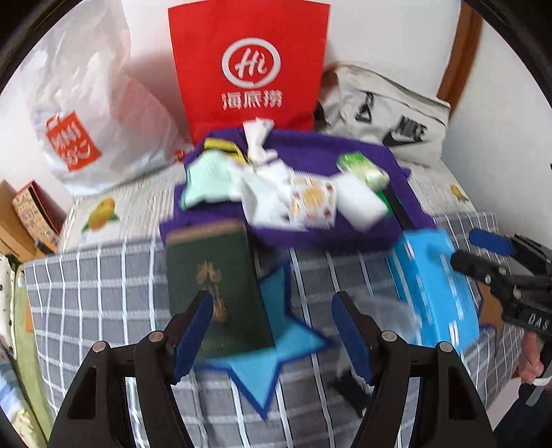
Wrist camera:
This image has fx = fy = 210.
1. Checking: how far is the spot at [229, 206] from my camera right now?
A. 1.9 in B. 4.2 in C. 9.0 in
C.
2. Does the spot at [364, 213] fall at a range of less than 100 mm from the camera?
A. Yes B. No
B.
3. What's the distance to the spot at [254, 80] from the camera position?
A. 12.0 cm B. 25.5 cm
B.
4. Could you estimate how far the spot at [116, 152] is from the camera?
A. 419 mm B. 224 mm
B.
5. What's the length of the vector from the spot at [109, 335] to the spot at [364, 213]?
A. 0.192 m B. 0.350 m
B.
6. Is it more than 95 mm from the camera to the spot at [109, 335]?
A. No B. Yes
B.
